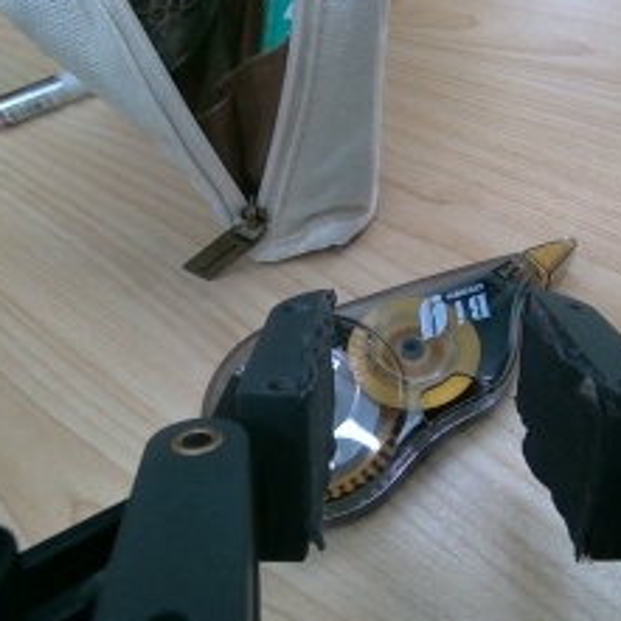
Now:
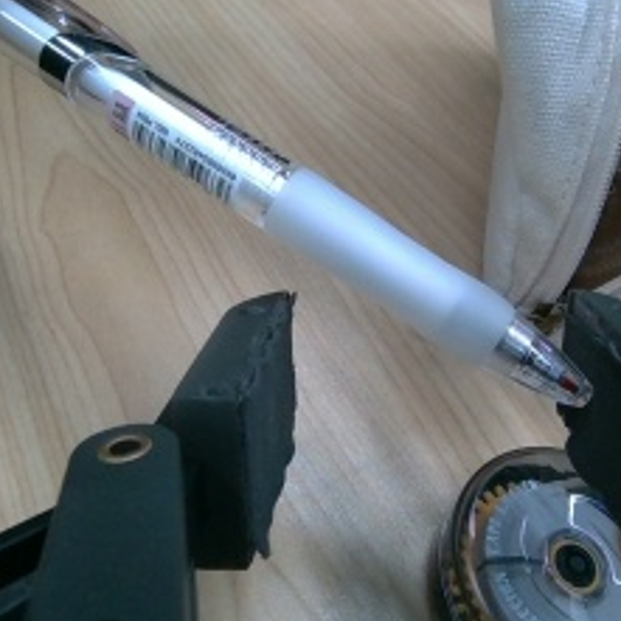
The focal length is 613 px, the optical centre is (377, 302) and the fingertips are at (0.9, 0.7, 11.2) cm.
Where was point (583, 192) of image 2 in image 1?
[172, 120]
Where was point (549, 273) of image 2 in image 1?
[219, 187]
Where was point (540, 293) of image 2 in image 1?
[233, 204]
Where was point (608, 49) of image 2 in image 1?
[101, 6]
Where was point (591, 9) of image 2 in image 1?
out of view
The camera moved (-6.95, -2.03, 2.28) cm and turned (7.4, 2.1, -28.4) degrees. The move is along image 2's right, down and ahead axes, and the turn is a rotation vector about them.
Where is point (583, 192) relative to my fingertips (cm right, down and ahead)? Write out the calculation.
Match in image 1: (172, 120)
Lens distortion: small
Corrected for the turn = (172, 120) rotated by (-7.4, -2.1, 28.4) degrees = (246, 121)
Shift in x = 246 - 583 = -337 px
Pixels from centre = 246 - 377 = -131 px
Depth = (focal length × move right - pixels from centre × move ahead) / shift = (613 × (-6.95) - (-131) × 2.28) / (-337) = (-4260.35 - (-298.68)) / (-337) = -3961.67 / (-337) = 11.8 cm
Right of the camera = (x - centre x) × depth / focal length = (583 - 377) × 11.8 / 613 = 4.0 cm
Down from the camera = (y - centre y) × depth / focal length = (192 - 302) × 11.8 / 613 = -2.1 cm
From the fingertips = (right, down, depth) - fingertips = (4.0, -2.1, 11.8) - (0.9, 0.7, 11.2) = (3.1, -2.8, 0.6) cm
Between the fingers? no
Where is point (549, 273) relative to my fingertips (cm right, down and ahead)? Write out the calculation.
Match in image 1: (219, 187)
Lens distortion: small
Corrected for the turn = (219, 187) rotated by (-7.4, -2.1, 28.4) degrees = (254, 198)
Shift in x = 254 - 549 = -295 px
Pixels from centre = 254 - 377 = -123 px
Depth = (focal length × move right - pixels from centre × move ahead) / shift = (613 × (-6.95) - (-123) × 2.28) / (-295) = (-4260.35 - (-280.44)) / (-295) = -3979.91 / (-295) = 13.5 cm
Right of the camera = (x - centre x) × depth / focal length = (549 - 377) × 13.5 / 613 = 3.8 cm
Down from the camera = (y - centre y) × depth / focal length = (273 - 302) × 13.5 / 613 = -0.6 cm
From the fingertips = (right, down, depth) - fingertips = (3.8, -0.6, 13.5) - (0.9, 0.7, 11.2) = (2.9, -1.3, 2.3) cm
Between the fingers? no
